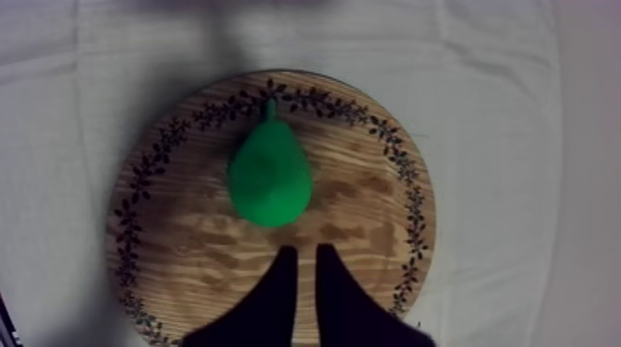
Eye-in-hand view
(1) The pear: how wide? Round it. Don't use digits.
Solution: Six centimetres.
(2) Need depth of the pear from the camera. Round it. Don't use digits.
Solution: Twenty-four centimetres.
(3) How far off is the board from whoever took this picture? Round it. Don't use digits.
Solution: Thirty-three centimetres.
